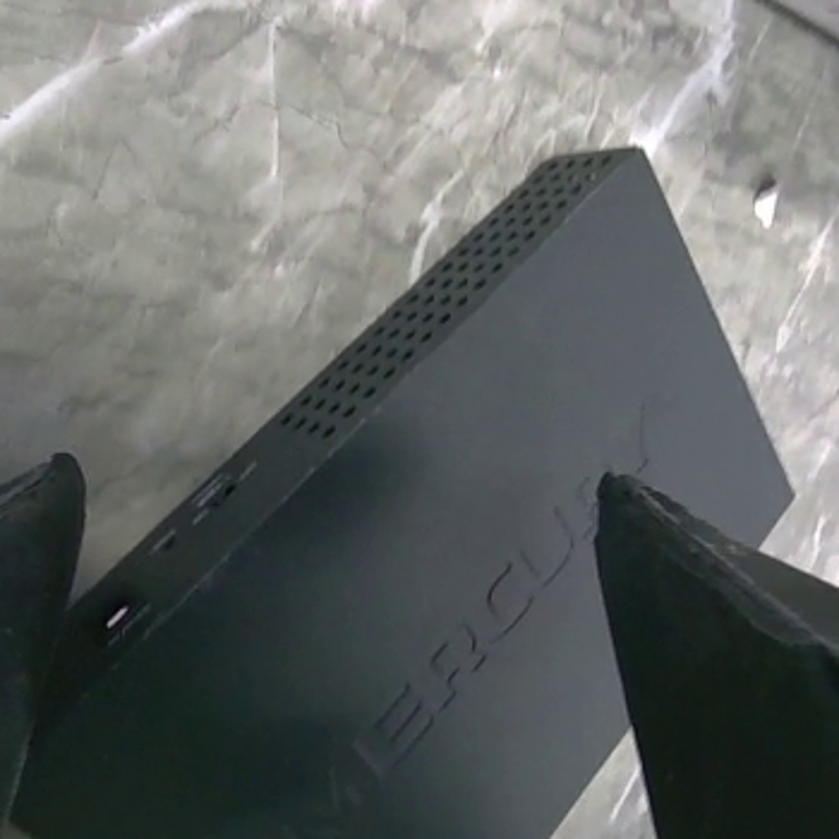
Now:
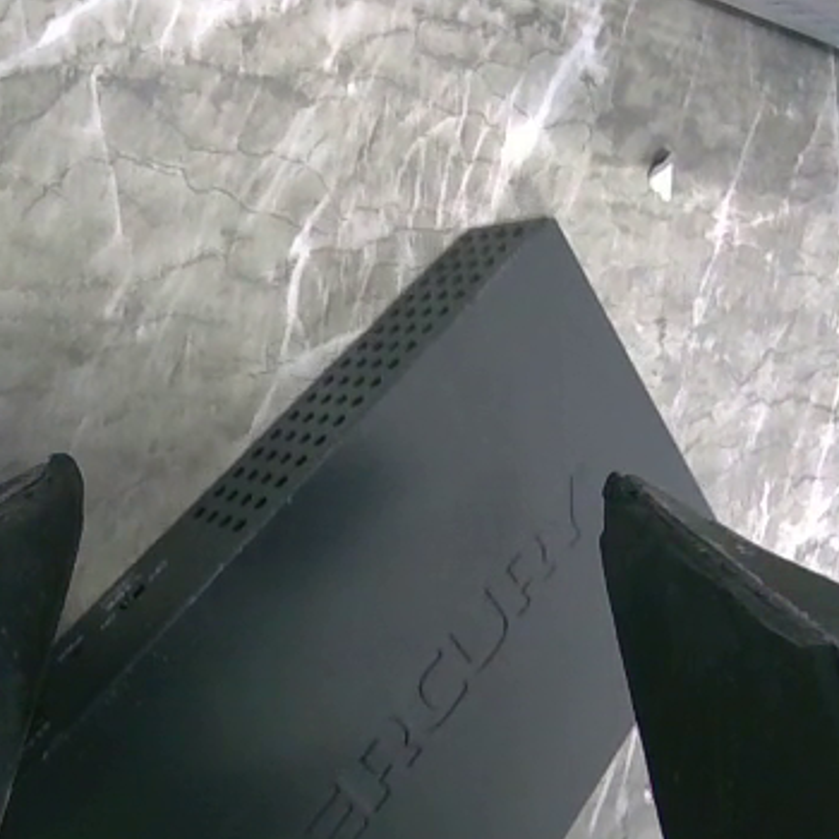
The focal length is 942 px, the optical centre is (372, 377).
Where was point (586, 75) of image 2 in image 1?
[709, 95]
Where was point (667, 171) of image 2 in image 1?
[771, 199]
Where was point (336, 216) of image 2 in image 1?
[466, 191]
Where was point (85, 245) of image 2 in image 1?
[242, 180]
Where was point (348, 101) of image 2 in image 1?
[492, 85]
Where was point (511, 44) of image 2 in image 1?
[646, 55]
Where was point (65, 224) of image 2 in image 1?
[229, 157]
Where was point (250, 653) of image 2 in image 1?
[346, 579]
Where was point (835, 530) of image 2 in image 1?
out of view
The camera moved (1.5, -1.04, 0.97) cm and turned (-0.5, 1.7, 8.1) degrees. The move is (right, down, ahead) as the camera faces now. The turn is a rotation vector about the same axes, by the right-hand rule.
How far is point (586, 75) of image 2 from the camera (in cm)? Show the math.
Match in image 1: (709, 95)
Lens distortion: small
Corrected for the turn = (709, 95) rotated by (0.5, -1.7, -8.1) degrees = (636, 46)
Shift in x = 636 - 586 = 50 px
Pixels from centre = 636 - 372 = 264 px
Depth = (focal length × move right - pixels from centre × move ahead) / shift = (942 × 1.5 - 264 × 0.97) / 50 = (1413 - 256.08) / 50 = 1156.92 / 50 = 23.1 cm
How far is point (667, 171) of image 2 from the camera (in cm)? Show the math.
Match in image 1: (771, 199)
Lens distortion: small
Corrected for the turn = (771, 199) rotated by (0.5, -1.7, -8.1) degrees = (710, 141)
Shift in x = 710 - 667 = 43 px
Pixels from centre = 710 - 372 = 338 px
Depth = (focal length × move right - pixels from centre × move ahead) / shift = (942 × 1.5 - 338 × 0.97) / 43 = (1413 - 327.86) / 43 = 1085.14 / 43 = 25.2 cm
